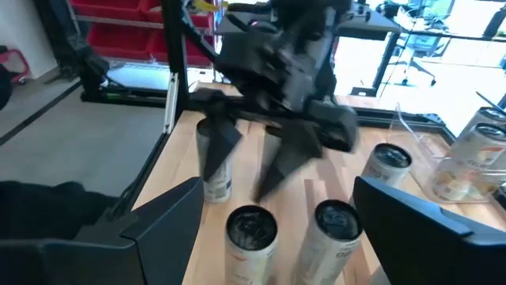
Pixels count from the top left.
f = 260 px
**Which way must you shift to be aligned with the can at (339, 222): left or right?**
right

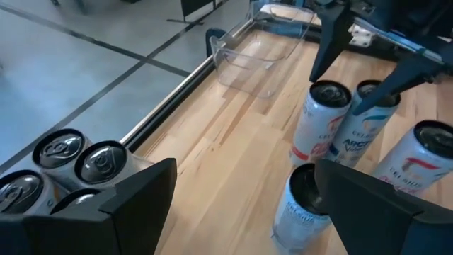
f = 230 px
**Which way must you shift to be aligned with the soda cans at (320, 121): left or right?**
right

